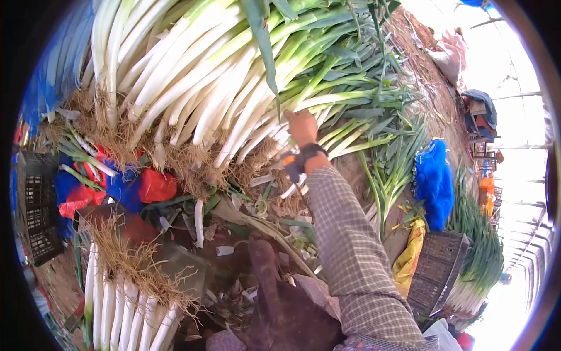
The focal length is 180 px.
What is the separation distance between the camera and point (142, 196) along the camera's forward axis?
0.383m

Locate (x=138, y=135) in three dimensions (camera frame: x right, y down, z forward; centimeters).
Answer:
(-26.2, -7.8, 25.1)

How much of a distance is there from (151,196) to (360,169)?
2.330 feet

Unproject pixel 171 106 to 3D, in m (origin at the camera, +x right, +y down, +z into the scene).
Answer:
(-0.207, -0.134, 0.280)

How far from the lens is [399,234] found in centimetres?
70.4

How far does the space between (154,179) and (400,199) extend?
3.183 ft

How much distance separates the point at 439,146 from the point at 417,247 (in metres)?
0.599

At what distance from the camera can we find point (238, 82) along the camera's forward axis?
13.25 inches

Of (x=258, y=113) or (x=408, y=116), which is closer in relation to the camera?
(x=258, y=113)

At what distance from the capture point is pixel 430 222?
71.4 cm

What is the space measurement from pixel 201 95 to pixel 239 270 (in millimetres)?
546

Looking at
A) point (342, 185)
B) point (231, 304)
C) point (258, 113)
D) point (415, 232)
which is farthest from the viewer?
point (415, 232)

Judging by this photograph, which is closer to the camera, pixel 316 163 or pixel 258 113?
pixel 316 163

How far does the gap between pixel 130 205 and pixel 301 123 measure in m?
0.526

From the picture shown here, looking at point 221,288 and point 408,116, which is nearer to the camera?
point 221,288

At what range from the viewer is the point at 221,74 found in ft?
0.963

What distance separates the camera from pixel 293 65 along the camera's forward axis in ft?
1.332

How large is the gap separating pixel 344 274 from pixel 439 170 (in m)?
0.892

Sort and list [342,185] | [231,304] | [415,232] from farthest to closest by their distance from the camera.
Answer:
[415,232] → [231,304] → [342,185]

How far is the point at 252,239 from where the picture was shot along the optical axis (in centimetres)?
53.9

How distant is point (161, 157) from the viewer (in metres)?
0.307

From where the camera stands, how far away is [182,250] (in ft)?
1.142

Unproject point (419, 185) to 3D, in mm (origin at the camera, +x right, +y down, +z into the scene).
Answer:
(673, 37, 682)
